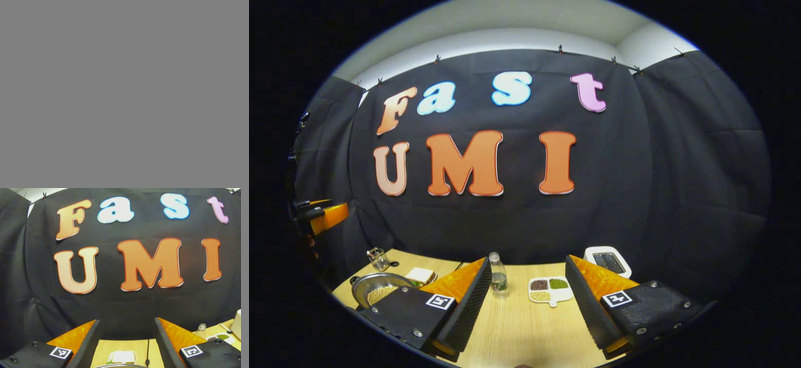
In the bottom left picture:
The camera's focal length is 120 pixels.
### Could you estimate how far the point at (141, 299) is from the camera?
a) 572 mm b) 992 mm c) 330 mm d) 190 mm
a) 572 mm

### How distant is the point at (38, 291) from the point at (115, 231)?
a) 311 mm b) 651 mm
b) 651 mm

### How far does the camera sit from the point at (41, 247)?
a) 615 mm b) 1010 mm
a) 615 mm

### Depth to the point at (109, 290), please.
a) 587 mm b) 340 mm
a) 587 mm

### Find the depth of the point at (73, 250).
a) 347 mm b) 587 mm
b) 587 mm

